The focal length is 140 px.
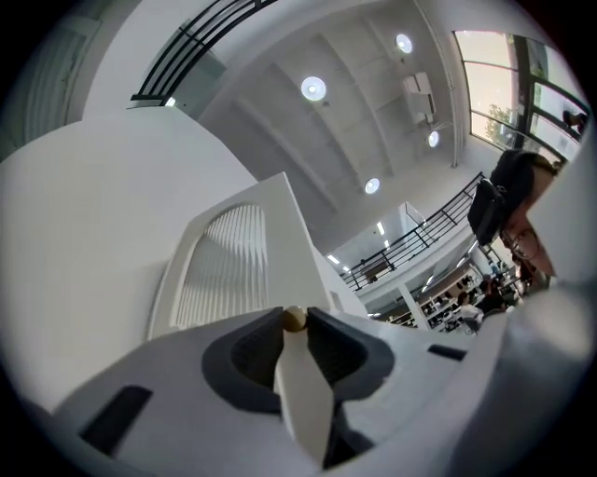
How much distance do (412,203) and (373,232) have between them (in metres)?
2.35

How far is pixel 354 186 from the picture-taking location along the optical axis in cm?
520.3

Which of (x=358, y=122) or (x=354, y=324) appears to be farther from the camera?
(x=358, y=122)

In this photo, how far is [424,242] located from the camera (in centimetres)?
386.7

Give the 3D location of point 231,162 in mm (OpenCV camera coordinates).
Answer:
(-809, -919, 1481)

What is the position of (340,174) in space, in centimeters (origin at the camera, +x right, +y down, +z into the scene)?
(152.9, -239.4, 487.5)

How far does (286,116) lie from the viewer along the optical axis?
11.177ft

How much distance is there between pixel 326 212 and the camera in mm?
5942

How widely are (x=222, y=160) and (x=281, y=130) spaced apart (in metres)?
3.44

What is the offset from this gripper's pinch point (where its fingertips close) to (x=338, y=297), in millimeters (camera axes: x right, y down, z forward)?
(275, 375, 844)

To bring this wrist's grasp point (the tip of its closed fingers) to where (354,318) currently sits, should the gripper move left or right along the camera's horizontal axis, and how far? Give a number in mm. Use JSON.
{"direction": "right", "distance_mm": 27}

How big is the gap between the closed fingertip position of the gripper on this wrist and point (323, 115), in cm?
500.3

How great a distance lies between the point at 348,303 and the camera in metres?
1.85

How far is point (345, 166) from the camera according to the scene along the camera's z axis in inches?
183.76

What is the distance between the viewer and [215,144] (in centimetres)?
137.5

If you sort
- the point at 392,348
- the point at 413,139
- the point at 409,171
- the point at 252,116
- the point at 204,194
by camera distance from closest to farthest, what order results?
the point at 392,348, the point at 204,194, the point at 252,116, the point at 413,139, the point at 409,171

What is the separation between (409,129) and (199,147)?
6552 millimetres

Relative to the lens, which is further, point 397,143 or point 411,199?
point 411,199

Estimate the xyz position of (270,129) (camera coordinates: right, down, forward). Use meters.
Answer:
(-0.846, -3.295, 3.590)

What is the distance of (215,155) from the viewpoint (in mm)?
1249

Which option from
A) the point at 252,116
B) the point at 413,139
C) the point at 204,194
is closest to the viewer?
the point at 204,194

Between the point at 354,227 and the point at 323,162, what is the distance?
10.679 ft

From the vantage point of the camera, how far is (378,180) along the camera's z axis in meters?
4.13

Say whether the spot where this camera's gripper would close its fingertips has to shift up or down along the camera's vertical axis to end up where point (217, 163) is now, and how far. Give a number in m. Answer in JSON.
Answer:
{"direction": "up", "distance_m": 0.805}

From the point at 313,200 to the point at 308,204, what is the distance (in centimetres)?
27.4

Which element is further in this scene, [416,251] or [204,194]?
[416,251]

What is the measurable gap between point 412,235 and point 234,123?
6992 millimetres
